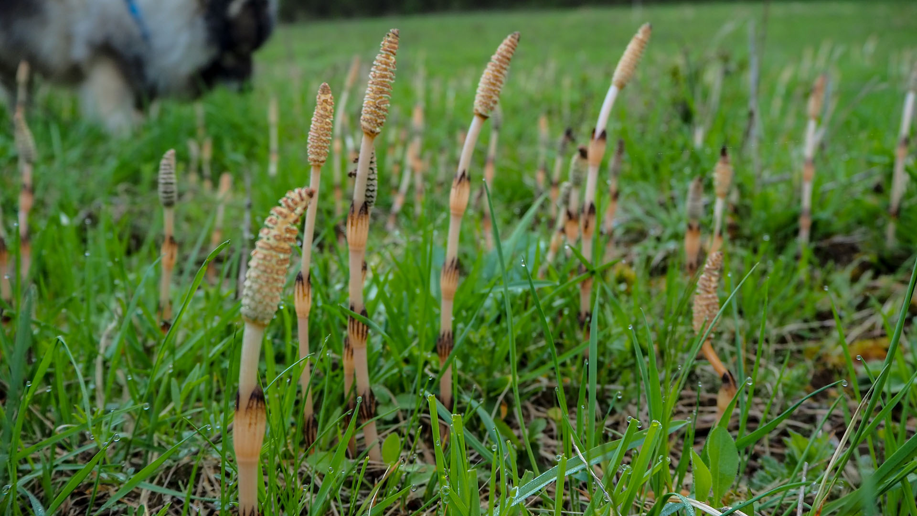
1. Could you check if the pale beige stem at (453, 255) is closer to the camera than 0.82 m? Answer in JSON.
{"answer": true}
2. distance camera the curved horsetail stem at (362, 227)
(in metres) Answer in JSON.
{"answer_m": 0.329}
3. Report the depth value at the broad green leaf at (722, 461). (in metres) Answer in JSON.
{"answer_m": 0.321}
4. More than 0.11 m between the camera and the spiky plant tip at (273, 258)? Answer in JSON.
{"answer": true}
